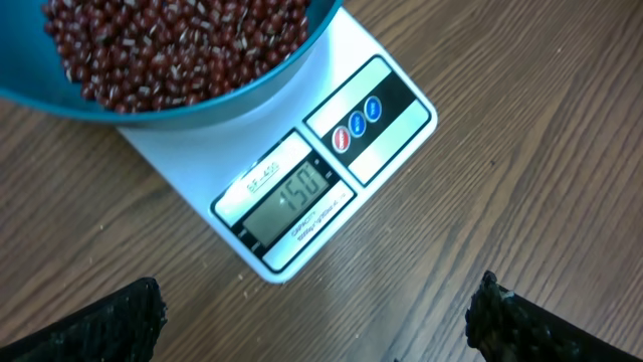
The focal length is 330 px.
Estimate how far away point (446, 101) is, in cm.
23.2
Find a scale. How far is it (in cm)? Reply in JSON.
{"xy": [275, 171], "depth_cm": 19.1}
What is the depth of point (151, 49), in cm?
15.5
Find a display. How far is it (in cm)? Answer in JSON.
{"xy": [284, 205], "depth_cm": 19.1}
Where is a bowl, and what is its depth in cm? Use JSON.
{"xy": [36, 85], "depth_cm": 13.5}
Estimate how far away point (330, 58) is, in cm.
20.2
